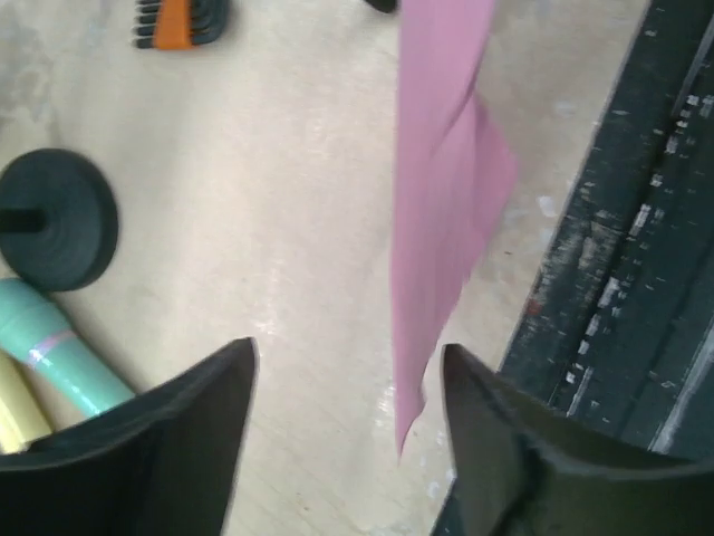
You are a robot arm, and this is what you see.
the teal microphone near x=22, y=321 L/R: left
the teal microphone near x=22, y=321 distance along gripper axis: 0.12 metres
